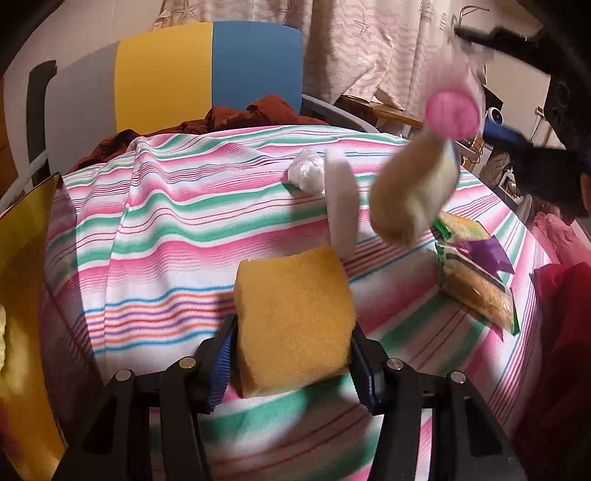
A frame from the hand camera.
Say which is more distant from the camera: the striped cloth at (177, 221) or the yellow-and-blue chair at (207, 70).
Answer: My answer is the yellow-and-blue chair.
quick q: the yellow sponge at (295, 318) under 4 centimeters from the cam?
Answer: Nope
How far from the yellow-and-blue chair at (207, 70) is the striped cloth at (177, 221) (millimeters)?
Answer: Around 784 millimeters, point to point.
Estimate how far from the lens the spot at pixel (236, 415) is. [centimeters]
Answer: I'd estimate 8.8 centimeters.
